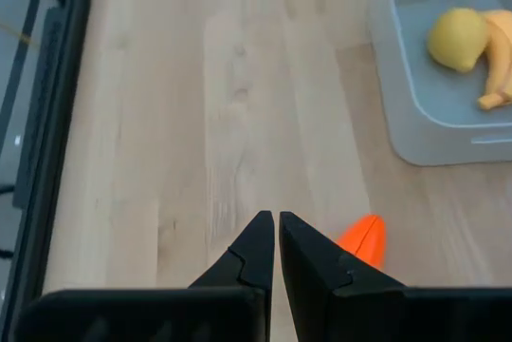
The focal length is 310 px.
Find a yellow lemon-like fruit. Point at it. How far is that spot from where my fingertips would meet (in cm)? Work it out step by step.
Where the fingertips would meet: at (278, 228), depth ≈ 11.0 cm
Yellow lemon-like fruit: at (457, 42), depth ≈ 25.5 cm
Forward = object depth − fingertip depth = 25.5 − 11.0 = 14.5 cm
Right of the fingertips ≈ 16.4 cm
Down from the fingertips ≈ -12.9 cm
Straight-line distance = √(forward² + right² + down²) = √(14.5² + 16.4² + (-12.9)²) = 25.4 cm
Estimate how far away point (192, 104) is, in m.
0.323
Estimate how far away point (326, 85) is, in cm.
30.2
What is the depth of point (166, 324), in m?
0.036
